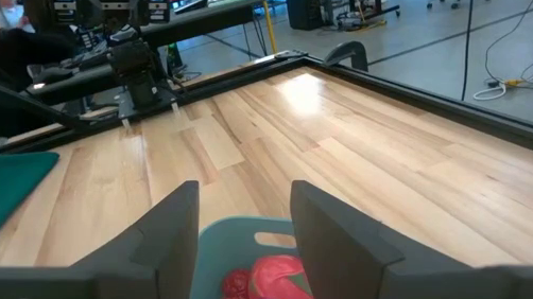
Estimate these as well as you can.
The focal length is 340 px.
Operator: depth from camera for the red fruit at (235, 283)
No need to be exact. Write numbers in words.
Robot: Twenty-seven centimetres.
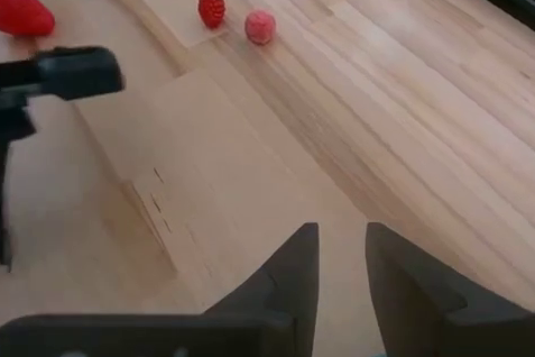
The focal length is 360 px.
Operator: depth from camera for the red fruit at (211, 5)
No need to be exact. Write numbers in words.
Robot: Thirty centimetres.
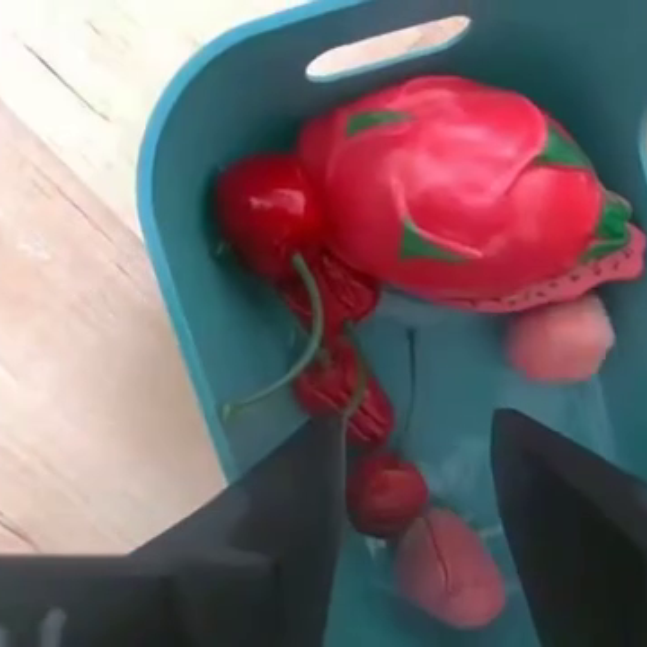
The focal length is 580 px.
Operator: depth from camera for the teal tub at (593, 54)
No need to be exact. Write numbers in words.
Robot: Twelve centimetres.
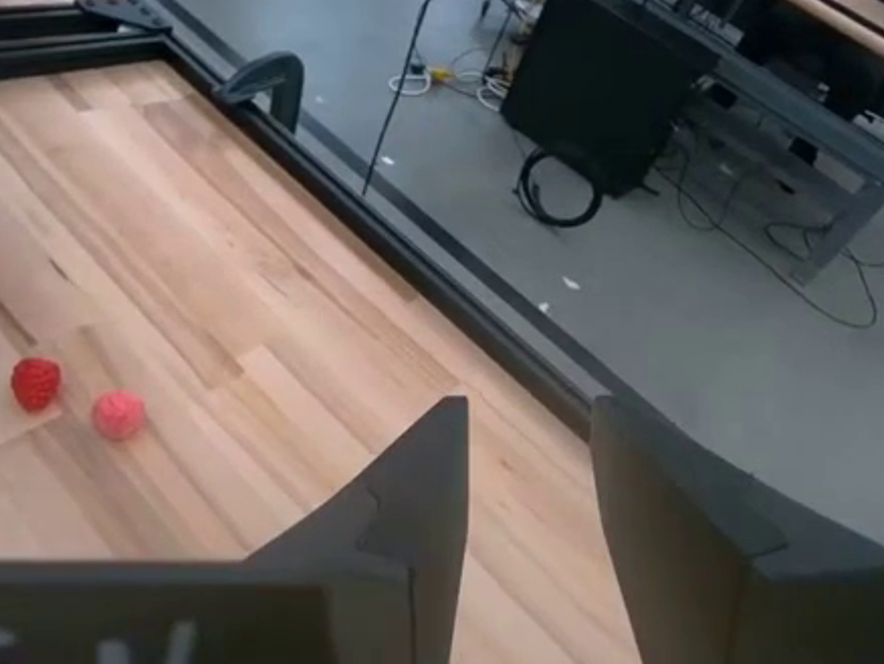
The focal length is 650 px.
Operator: depth from camera for the red fruit at (35, 374)
No need to be exact. Write numbers in words.
Robot: Thirty-four centimetres.
